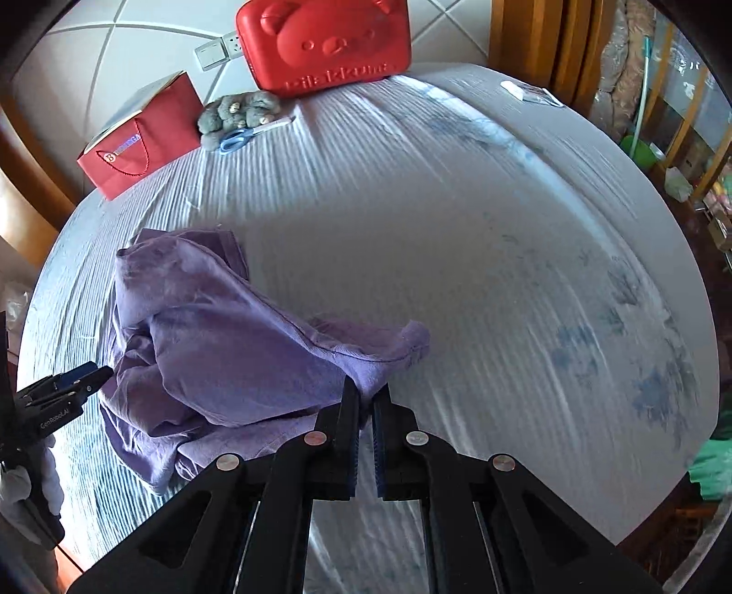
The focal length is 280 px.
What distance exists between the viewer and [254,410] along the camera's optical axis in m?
0.137

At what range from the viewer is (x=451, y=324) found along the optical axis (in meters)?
0.208

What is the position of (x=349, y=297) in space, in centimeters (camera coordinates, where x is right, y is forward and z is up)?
(-1.2, 22.6, 0.9)

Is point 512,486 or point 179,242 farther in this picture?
point 179,242

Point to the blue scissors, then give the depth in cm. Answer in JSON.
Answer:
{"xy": [242, 135], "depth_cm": 36.2}

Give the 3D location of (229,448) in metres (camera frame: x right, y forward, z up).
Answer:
(-0.082, 0.144, -0.086)

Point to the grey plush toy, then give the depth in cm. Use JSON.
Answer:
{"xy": [240, 112], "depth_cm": 35.7}

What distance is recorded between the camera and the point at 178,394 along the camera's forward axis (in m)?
0.130

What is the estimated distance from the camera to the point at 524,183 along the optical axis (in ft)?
0.862

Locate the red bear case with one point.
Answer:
(325, 41)

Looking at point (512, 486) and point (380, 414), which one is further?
point (380, 414)

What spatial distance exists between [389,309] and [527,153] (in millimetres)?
277

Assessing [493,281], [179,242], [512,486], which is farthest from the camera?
[493,281]

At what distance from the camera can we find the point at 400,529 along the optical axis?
0.492 feet

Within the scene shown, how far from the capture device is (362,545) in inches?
5.78

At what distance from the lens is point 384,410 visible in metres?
0.091

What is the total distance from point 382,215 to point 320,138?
0.593ft

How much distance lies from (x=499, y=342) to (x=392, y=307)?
8.9cm

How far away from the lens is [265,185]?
302mm
